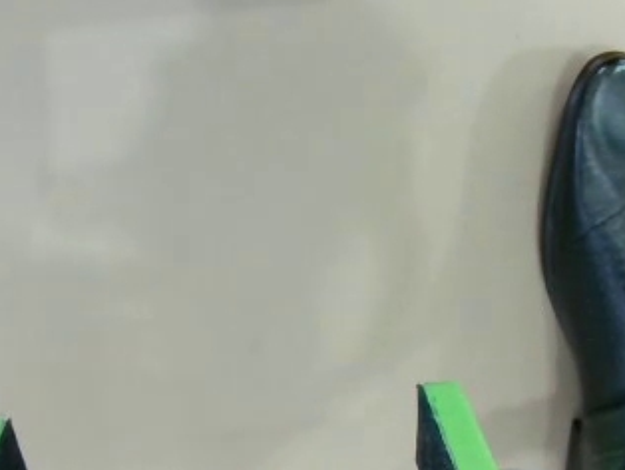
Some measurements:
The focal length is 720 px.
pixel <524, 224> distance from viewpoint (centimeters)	34.1
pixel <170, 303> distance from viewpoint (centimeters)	33.3
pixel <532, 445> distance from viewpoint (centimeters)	38.8
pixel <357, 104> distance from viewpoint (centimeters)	31.2
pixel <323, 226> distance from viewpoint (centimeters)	33.0
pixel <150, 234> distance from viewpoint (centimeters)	32.1
